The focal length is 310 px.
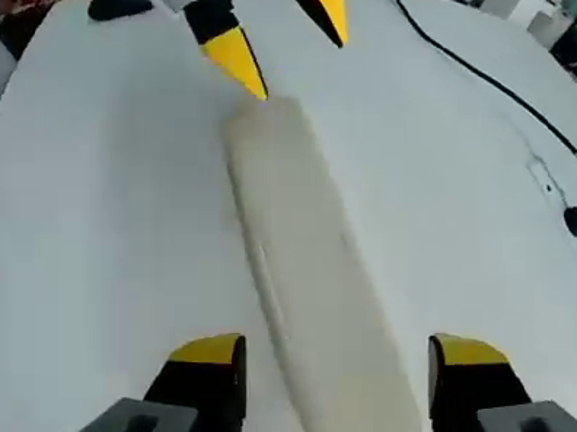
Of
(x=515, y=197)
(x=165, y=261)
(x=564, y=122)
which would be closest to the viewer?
(x=165, y=261)

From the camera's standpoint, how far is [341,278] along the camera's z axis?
17.0cm

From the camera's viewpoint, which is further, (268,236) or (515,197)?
(515,197)

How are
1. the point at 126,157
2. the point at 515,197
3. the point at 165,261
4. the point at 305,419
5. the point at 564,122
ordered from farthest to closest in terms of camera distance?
the point at 564,122 → the point at 515,197 → the point at 126,157 → the point at 165,261 → the point at 305,419

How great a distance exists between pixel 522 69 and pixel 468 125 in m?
0.347

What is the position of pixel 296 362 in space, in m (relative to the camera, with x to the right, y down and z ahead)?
(0.002, 0.078, 0.150)

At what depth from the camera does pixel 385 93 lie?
281 millimetres

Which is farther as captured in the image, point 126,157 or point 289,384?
point 126,157

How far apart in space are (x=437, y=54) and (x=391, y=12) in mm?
118

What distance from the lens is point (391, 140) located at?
0.822 ft

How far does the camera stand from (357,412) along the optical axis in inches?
5.38

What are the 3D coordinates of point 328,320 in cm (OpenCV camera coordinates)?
(2.1, 5.7, 15.9)

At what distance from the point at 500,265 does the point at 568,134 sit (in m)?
0.379

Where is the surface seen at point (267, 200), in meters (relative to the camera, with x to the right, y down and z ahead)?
(-0.013, -0.010, 0.188)

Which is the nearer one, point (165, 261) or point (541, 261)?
point (165, 261)

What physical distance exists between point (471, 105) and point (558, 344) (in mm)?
287

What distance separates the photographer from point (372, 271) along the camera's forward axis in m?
0.193

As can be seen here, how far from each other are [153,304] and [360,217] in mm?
147

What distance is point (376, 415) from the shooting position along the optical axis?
0.135 metres

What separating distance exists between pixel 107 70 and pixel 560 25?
4410mm

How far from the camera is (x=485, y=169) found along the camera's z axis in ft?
0.846

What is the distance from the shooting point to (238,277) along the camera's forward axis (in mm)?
179

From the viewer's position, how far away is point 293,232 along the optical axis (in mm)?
179
